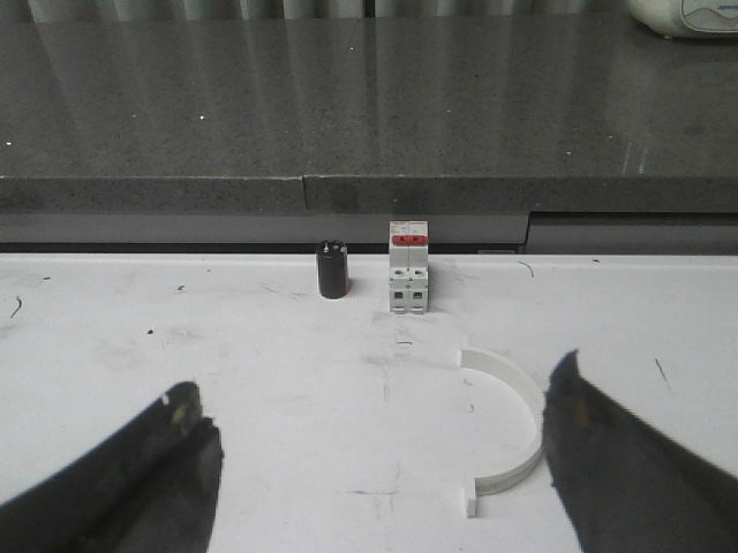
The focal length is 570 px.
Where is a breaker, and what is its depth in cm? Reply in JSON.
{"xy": [408, 235], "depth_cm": 50.8}
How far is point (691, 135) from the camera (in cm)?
59.6
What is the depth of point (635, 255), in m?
0.598
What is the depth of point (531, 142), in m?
0.598
